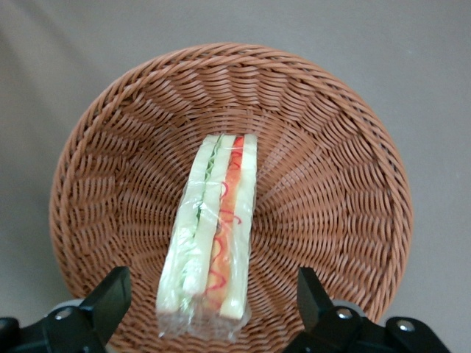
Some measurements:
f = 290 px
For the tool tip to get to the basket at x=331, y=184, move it ten centimetres right, three centimetres up and ten centimetres forward.
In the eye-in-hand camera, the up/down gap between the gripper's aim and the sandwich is two centimetres up.
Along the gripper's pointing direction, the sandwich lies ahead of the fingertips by three centimetres.
